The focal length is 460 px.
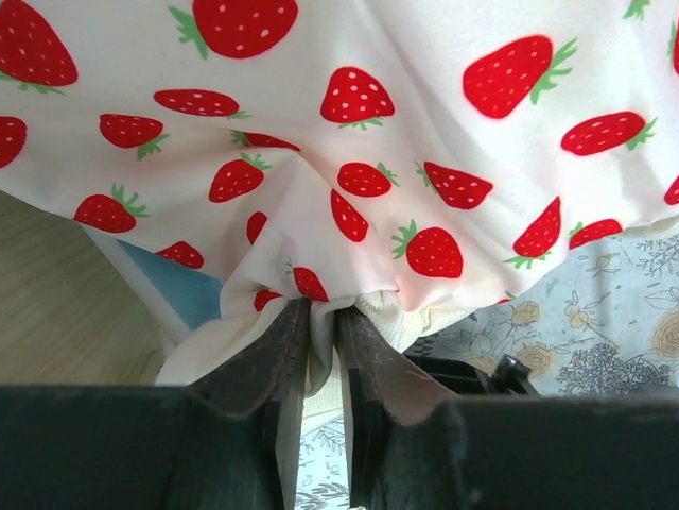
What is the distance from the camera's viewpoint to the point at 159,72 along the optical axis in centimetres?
9.8

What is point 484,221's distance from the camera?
0.114 metres

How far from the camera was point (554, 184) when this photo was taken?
11.0 centimetres

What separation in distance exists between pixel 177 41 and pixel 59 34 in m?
0.024

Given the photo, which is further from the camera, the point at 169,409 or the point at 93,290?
the point at 93,290

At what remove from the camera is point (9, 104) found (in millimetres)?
101

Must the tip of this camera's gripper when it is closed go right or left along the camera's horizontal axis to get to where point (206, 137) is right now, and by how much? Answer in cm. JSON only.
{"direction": "left", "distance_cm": 2.9}

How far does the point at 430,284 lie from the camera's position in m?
0.129

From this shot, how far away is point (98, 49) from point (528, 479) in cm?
10.7

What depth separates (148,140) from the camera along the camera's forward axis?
112 millimetres

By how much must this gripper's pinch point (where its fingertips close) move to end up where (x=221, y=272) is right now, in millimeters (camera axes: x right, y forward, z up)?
(-32, -13, 15)

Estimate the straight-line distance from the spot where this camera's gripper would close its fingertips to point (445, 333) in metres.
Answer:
0.169

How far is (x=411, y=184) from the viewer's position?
116mm

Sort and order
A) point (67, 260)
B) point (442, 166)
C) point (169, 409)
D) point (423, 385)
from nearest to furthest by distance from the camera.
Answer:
1. point (169, 409)
2. point (423, 385)
3. point (442, 166)
4. point (67, 260)

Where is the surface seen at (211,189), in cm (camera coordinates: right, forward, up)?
(-3.3, 11.8, 1.7)

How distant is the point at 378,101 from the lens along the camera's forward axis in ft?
0.333

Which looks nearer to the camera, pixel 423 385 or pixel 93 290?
pixel 423 385

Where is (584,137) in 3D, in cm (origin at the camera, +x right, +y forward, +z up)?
(5.7, 10.6, 2.7)

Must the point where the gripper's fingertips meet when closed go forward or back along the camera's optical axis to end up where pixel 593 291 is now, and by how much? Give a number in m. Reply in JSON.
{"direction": "forward", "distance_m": 0.148}

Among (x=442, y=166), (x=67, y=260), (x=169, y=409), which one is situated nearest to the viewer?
(x=169, y=409)

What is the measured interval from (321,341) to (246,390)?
52 mm

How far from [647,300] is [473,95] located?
0.917 ft

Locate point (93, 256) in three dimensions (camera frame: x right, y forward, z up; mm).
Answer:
(-92, 168, -1)

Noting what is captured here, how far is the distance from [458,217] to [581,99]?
37mm

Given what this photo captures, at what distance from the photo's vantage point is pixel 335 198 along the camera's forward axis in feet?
0.378

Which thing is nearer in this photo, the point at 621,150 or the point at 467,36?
the point at 467,36

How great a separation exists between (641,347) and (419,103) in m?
0.306
